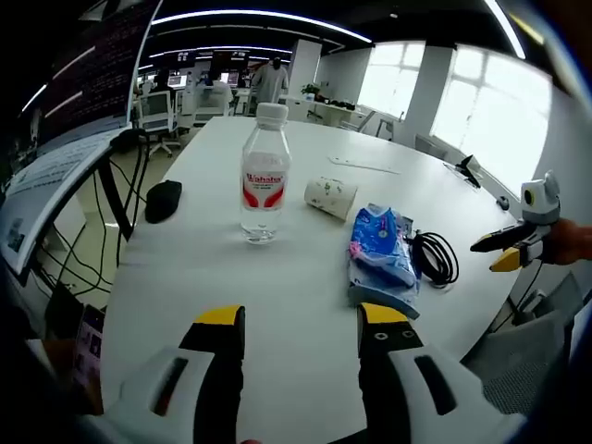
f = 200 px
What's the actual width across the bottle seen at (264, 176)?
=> That'd be about 51 mm.
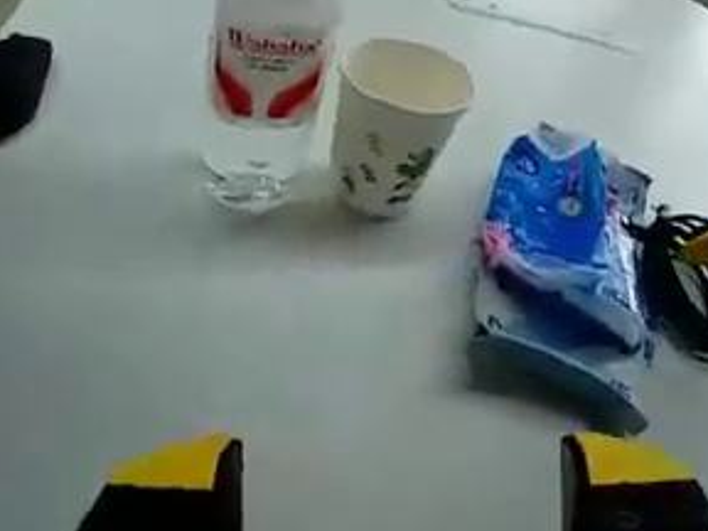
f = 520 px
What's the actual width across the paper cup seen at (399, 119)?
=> That'd be about 57 mm.
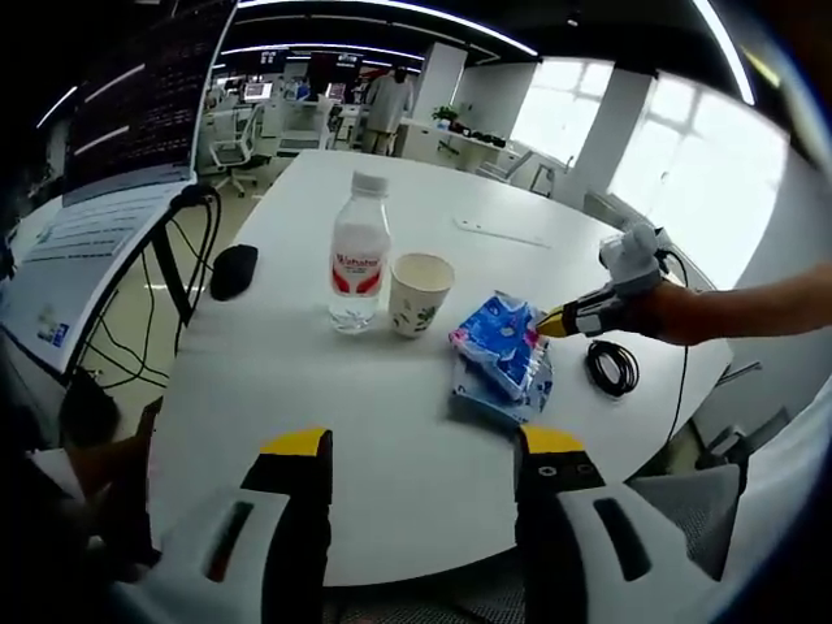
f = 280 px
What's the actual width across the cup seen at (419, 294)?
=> That'd be about 56 mm.
